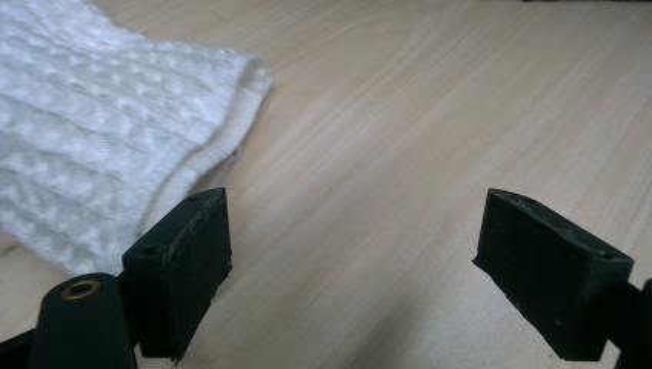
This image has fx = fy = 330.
Q1. What's the camera's distance to the surface at (119, 231)?
[A] 6.8 cm [B] 10.8 cm
A1. [B] 10.8 cm

Q2. Compare the depth of the surface at (13, 177) and the surface at (640, 163); which is closer to the camera?
[A] the surface at (640, 163) [B] the surface at (13, 177)
A2. [B] the surface at (13, 177)

Q3. How far does the surface at (199, 108) lie from the point of view of this shot?
[A] 20.5 cm [B] 13.7 cm [C] 9.1 cm
A3. [B] 13.7 cm

